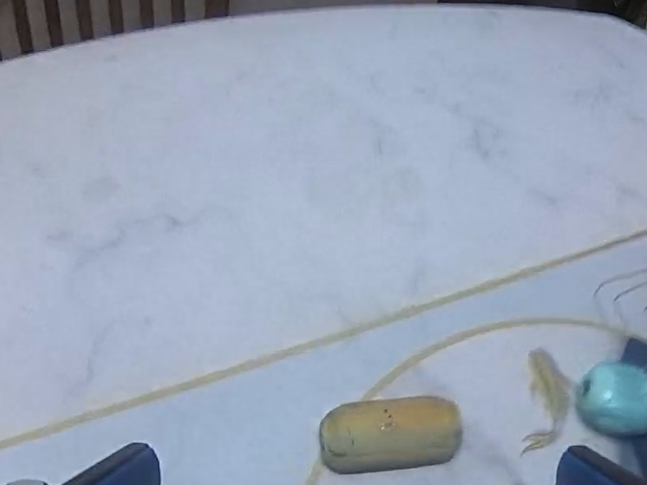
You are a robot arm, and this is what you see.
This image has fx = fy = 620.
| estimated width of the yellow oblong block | 2.6 centimetres. |
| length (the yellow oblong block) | 5.3 centimetres. |
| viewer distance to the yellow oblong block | 21.5 centimetres. |
